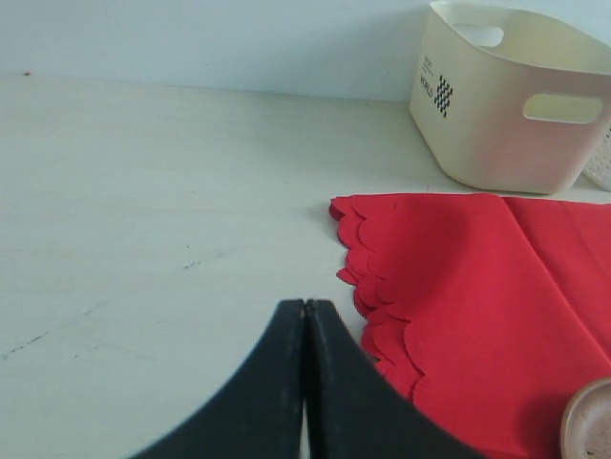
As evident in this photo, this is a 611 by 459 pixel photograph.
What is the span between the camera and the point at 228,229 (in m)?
0.412

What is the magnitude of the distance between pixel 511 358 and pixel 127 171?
37.3cm

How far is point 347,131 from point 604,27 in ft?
1.254

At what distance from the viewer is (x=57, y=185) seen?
1.432 ft

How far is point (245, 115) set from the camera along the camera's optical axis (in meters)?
0.599

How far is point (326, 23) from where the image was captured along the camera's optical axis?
0.610 m

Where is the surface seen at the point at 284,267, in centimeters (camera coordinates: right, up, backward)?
(-1.5, -4.8, -38.1)

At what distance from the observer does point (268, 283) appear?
1.194 feet

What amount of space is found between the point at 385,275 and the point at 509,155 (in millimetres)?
202

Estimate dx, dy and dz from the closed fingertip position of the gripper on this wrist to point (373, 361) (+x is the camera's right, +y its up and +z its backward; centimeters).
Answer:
(4.5, -7.0, -19.4)

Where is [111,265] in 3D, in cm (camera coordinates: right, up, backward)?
(-14.7, -4.4, -36.2)

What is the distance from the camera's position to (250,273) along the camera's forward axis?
37.1 cm

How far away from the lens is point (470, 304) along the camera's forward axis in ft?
1.156

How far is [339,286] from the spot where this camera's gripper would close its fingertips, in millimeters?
253

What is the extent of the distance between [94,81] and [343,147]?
1.137 ft

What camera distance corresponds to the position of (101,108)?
0.571 meters

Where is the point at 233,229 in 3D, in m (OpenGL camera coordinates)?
(-0.062, -0.019, -0.411)

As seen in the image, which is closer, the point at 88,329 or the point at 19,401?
the point at 19,401

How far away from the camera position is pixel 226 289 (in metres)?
0.355

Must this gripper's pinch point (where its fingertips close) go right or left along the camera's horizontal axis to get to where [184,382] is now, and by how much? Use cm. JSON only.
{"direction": "left", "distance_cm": 7.5}

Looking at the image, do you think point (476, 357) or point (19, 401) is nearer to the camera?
point (19, 401)

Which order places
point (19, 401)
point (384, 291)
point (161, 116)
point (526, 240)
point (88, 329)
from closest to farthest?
point (19, 401) < point (88, 329) < point (384, 291) < point (526, 240) < point (161, 116)

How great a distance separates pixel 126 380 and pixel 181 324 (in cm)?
5.0

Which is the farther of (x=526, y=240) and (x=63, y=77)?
(x=63, y=77)

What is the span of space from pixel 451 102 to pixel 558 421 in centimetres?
34.5

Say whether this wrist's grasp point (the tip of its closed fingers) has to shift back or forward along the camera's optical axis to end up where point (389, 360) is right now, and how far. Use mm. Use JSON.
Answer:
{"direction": "forward", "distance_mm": 191}

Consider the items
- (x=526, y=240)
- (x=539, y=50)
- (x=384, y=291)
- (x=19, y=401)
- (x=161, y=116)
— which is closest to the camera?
(x=19, y=401)
